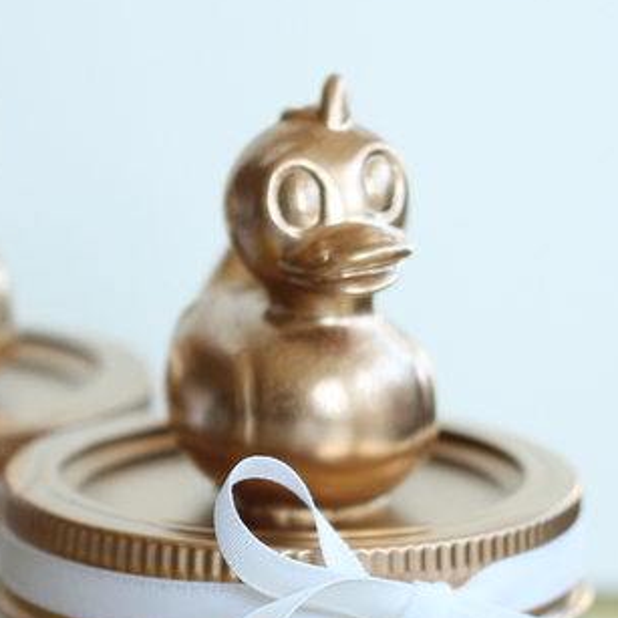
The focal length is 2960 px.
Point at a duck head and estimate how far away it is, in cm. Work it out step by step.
Location: (319, 206)
Endpoints: (323, 296), (327, 81)
Size in the image = sqrt((327 - 323)**2 + (296 - 81)**2) = 215 px
Actual size ~ 2.6 cm
Depth = focal length * actual size / size in the image = 2960 * 2.6 / 215 = 35.8 cm
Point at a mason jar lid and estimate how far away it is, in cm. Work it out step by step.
Location: (178, 542)
Endpoints: (13, 534), (576, 518)
Size in the image = sqrt((576 - 13)**2 + (534 - 518)**2) = 563 px
Actual size ~ 6.9 cm
Depth = focal length * actual size / size in the image = 2960 * 6.9 / 563 = 36.3 cm
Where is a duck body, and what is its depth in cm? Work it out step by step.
Location: (309, 319)
Endpoints: (292, 500), (333, 77)
Size in the image = sqrt((333 - 292)**2 + (500 - 77)**2) = 425 px
Actual size ~ 5.1 cm
Depth = focal length * actual size / size in the image = 2960 * 5.1 / 425 = 35.5 cm
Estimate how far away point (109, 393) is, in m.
0.418
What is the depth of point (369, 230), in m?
0.346
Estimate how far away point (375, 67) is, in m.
0.459
